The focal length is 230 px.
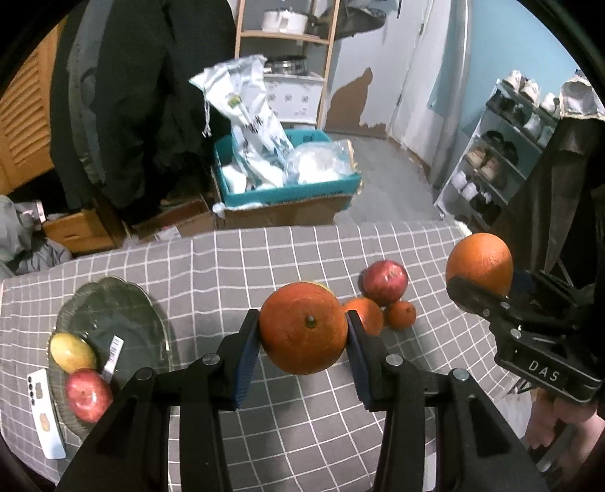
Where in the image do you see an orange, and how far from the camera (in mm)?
[303, 328], 90 mm

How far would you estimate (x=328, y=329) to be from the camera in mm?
93

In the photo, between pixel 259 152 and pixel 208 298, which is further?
pixel 259 152

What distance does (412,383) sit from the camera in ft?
0.20

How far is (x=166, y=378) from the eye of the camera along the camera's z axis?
0.07 meters

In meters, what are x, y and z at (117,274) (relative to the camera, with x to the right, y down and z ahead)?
(-0.292, 0.030, 0.283)

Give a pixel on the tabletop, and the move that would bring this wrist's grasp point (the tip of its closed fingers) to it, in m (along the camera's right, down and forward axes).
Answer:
(227, 265), offset (-0.106, -0.020, 0.194)

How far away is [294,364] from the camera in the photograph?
0.09 metres

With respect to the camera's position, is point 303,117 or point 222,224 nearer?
point 222,224

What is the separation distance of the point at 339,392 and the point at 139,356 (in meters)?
0.27

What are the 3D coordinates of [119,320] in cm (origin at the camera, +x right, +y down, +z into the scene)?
(-26.3, 9.4, 25.1)

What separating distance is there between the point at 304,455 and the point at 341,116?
6.004 ft

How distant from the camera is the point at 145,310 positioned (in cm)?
24.1

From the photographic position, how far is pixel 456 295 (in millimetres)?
129

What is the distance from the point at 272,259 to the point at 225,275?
78mm

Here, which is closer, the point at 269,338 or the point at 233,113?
the point at 269,338

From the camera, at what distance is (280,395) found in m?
0.24

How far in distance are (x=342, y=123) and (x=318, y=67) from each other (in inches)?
38.06

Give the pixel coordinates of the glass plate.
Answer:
(114,303)

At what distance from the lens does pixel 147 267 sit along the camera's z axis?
30.1 centimetres
